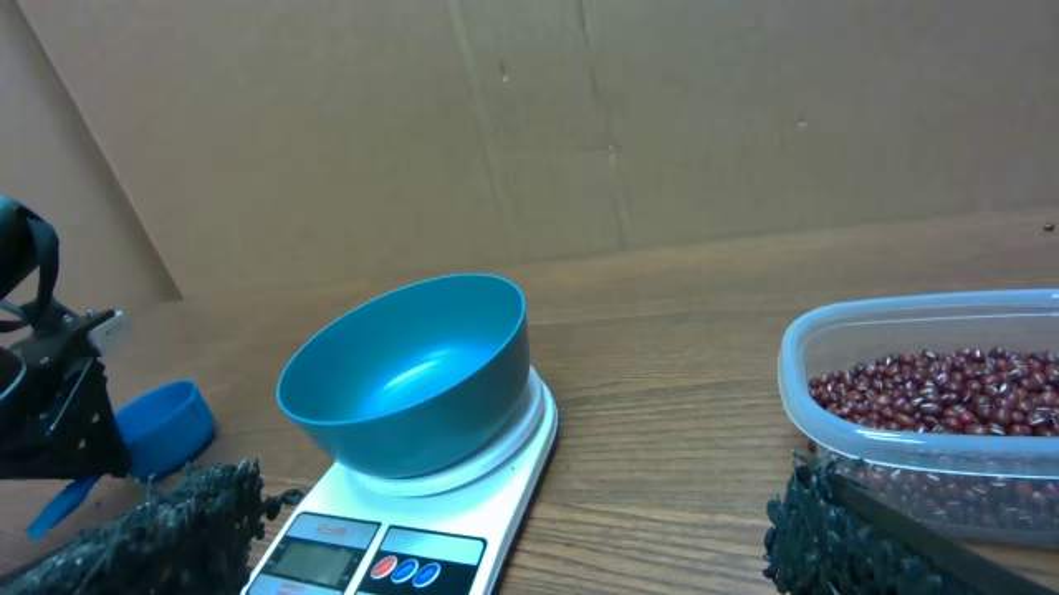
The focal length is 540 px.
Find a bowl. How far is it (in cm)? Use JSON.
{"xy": [402, 382], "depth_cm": 41.8}
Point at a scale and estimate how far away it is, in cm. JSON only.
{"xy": [381, 536], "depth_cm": 31.5}
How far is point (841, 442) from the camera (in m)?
0.23
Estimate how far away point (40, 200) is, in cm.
81.9
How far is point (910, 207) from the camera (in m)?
0.53
